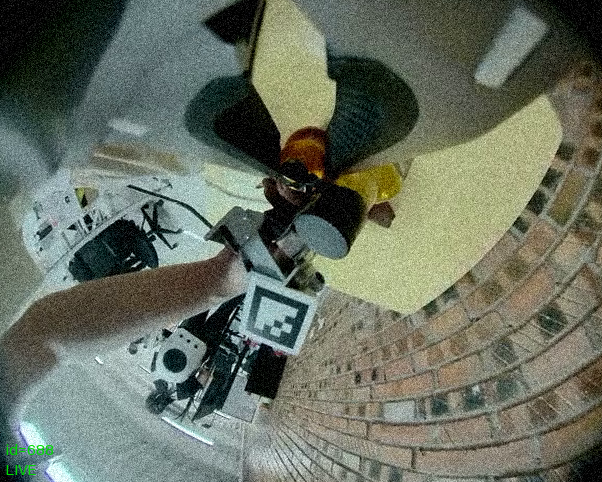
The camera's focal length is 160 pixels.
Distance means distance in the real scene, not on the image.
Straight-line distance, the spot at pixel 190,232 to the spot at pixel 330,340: 1718 millimetres.
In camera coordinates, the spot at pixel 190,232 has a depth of 1548 millimetres.
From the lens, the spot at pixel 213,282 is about 186 millimetres away.
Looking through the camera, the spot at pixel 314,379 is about 795 millimetres away.
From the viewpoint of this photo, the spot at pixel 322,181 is 107 millimetres away.
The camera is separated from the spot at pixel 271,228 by 178 millimetres.
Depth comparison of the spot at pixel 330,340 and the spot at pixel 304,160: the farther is the spot at pixel 330,340.
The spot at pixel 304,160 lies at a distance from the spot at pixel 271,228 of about 91 millimetres.
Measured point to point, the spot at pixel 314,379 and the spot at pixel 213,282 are 1047 millimetres apart.
